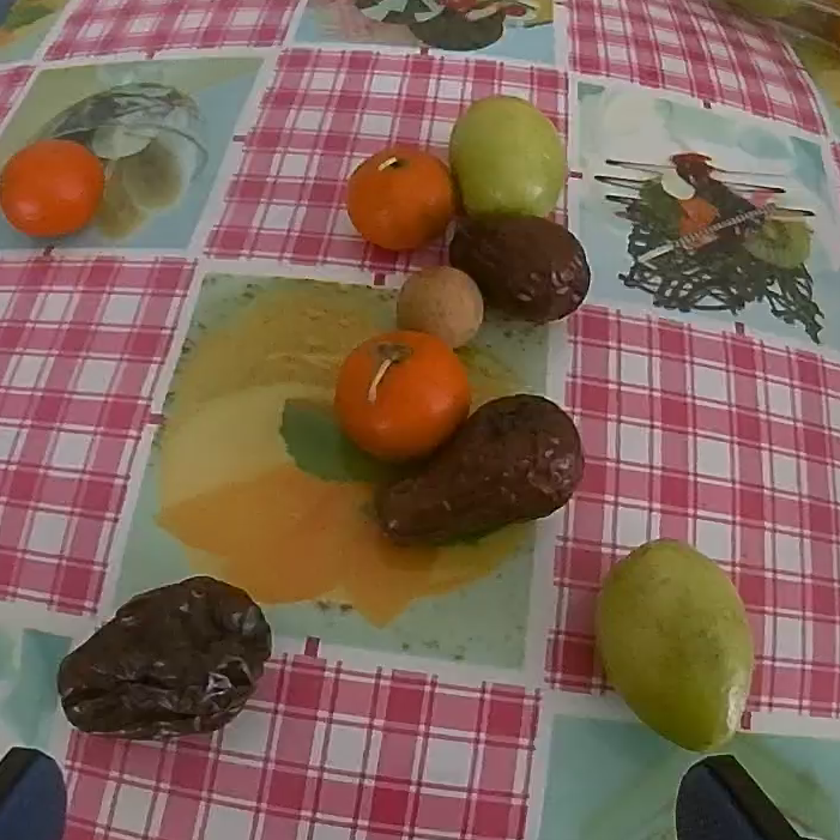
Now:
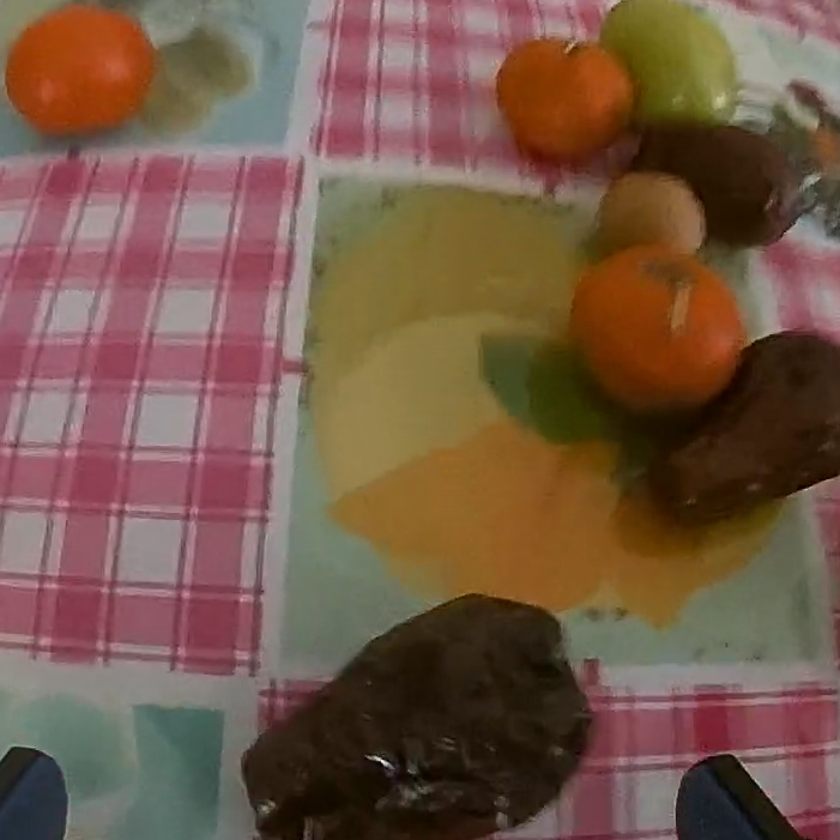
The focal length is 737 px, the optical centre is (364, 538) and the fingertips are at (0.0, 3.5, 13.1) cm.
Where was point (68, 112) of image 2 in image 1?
[39, 225]
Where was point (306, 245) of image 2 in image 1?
[183, 329]
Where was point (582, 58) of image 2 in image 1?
[404, 168]
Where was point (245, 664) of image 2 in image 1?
[89, 610]
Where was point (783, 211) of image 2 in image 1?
[559, 292]
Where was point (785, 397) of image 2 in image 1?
[480, 450]
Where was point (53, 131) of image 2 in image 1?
[33, 235]
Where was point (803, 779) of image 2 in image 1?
[486, 763]
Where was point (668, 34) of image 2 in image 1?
[489, 137]
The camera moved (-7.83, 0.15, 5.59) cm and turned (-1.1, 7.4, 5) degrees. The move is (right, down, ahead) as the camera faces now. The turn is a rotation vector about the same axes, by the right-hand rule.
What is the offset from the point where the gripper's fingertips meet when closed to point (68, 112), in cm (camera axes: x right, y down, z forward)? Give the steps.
Match in image 1: (39, 225)
Lens distortion: too large to triangulate
Depth by eye ≈ 14.6 cm
Right of the camera ≈ -7.2 cm
Down from the camera ≈ -10.3 cm
Offset = (right, down, depth) − fingertips = (-7.2, -10.3, 14.6) − (0.0, 3.5, 13.1) = (-7.2, -13.8, 1.5) cm
Would closing now pinch that exact spot? no
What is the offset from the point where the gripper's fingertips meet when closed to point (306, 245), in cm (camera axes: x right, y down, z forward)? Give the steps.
Match in image 1: (183, 329)
Lens distortion: noticeable, but triangulation still works here
With the camera's turn undone = (183, 329) rotated by (1.1, -7.4, -5) degrees = (57, 326)
Shift in x = 57 − 306 = -249 px
Pixels from centre = 57 − 364 = -307 px
Depth = (focal length × move right − pixels from centre × move ahead) ÷ shift = (737 × (-7.83) − (-307) × 5.59) ÷ (-249) = (-5770.71 − (-1716.13)) ÷ (-249) = -4054.58 ÷ (-249) = 16.3 cm
Right of the camera ≈ -1.4 cm
Down from the camera ≈ -6.9 cm
Offset = (right, down, depth) − fingertips = (-1.4, -6.9, 16.3) − (0.0, 3.5, 13.1) = (-1.4, -10.4, 3.2) cm
Would closing now pinch that exact spot? no
